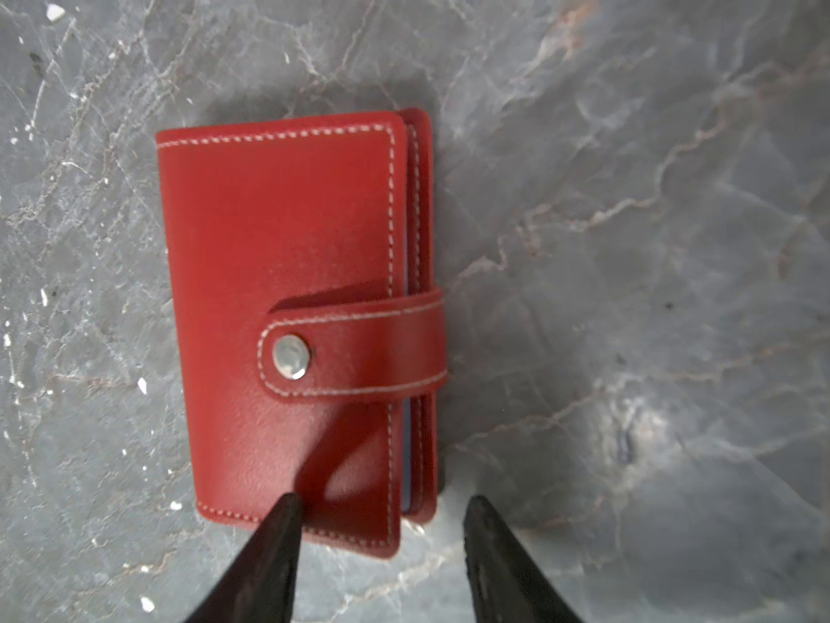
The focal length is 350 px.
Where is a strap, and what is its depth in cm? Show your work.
Location: (376, 344)
Opposite edges: (258, 365), (446, 341)
Size in the image = √((446 − 258)² + (365 − 341)²) = 190 px
Physical size ≈ 4.6 cm
Depth = focal length × physical size ÷ size in the image = 350 × 4.6 ÷ 190 = 8.5 cm
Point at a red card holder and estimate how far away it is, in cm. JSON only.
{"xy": [300, 245], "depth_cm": 8.4}
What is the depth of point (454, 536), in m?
0.104
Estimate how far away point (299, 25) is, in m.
0.098
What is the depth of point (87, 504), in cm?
16.1
